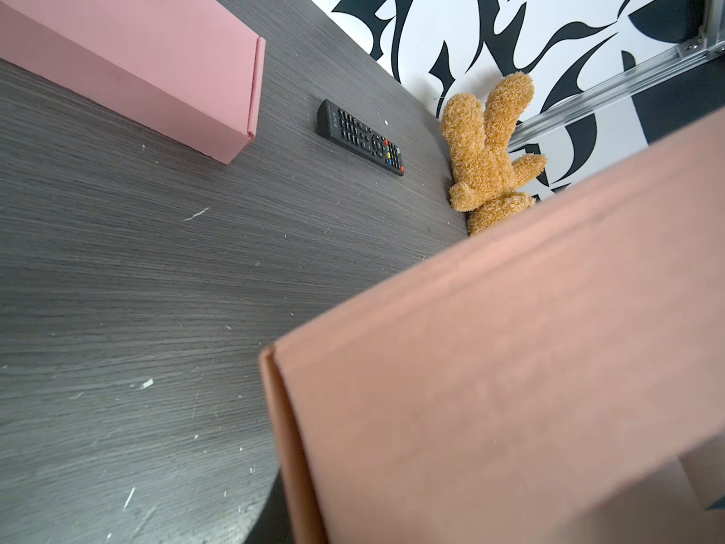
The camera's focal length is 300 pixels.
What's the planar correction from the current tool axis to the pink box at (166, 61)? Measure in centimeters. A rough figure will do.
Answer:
Left: 11 centimetres and up: 11 centimetres.
